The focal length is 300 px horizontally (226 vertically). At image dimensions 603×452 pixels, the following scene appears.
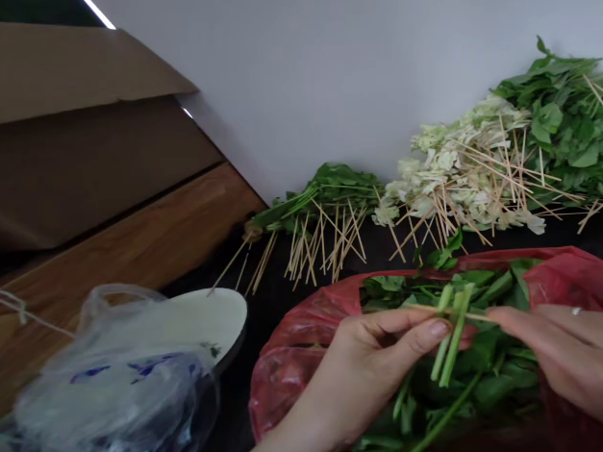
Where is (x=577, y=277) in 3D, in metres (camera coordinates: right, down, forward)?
(0.234, 0.063, 0.203)

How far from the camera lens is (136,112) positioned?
2.098 ft

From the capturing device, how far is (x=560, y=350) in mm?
134

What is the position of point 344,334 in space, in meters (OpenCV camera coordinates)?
(0.030, 0.098, 0.216)

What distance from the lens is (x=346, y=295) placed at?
314 millimetres

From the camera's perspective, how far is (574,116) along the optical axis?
333 millimetres

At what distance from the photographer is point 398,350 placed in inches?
7.55

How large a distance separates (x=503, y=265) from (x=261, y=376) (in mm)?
271

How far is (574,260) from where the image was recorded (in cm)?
20.6

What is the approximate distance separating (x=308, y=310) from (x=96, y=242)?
1.256ft

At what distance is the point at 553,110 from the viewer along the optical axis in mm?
317

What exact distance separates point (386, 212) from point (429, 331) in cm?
42.5

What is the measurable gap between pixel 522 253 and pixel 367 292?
7.05 inches

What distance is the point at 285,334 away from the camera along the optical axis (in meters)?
0.324

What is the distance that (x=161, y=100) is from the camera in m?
0.689

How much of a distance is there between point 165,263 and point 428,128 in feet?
1.803

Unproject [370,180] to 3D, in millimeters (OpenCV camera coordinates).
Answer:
(134, -122, 602)
